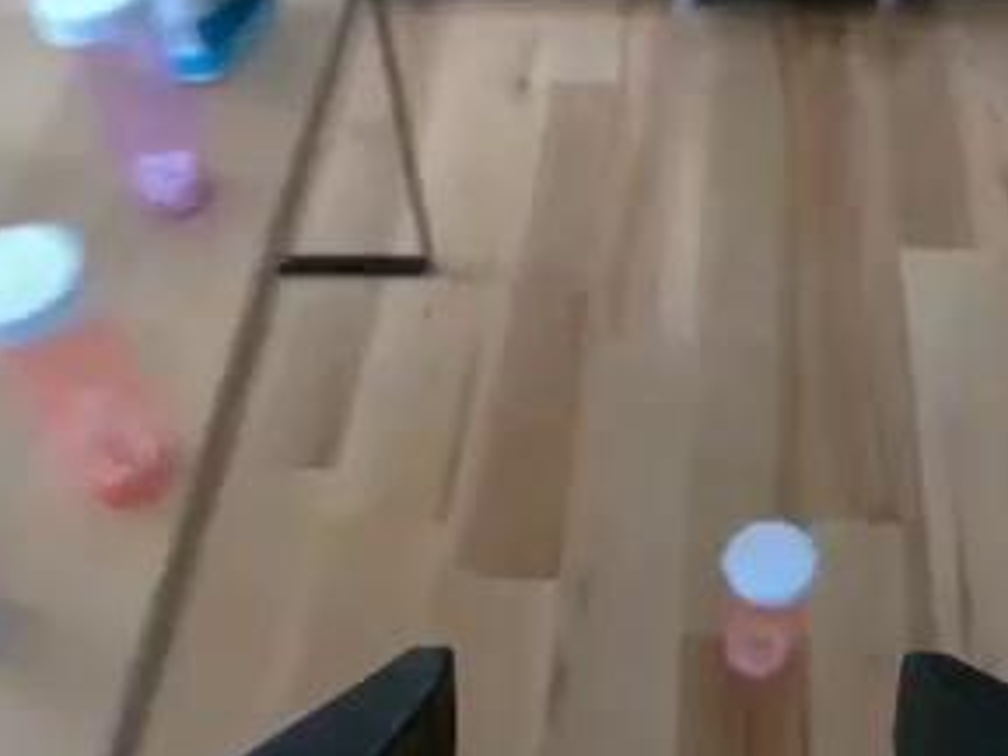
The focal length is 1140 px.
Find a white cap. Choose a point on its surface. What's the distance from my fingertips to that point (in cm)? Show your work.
Where the fingertips would meet: at (700, 708), depth ≈ 11.0 cm
White cap: at (771, 554), depth ≈ 33.7 cm
Forward = object depth - fingertip depth = 33.7 - 11.0 = 22.7 cm
Right of the fingertips ≈ 4.2 cm
Down from the fingertips ≈ -0.6 cm
Distance = sqrt(forward^2 + right^2 + down^2) = sqrt(22.7^2 + 4.2^2 + (-0.6)^2) = 23.1 cm
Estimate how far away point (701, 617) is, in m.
0.394
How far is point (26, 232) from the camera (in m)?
0.214
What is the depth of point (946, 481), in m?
0.420
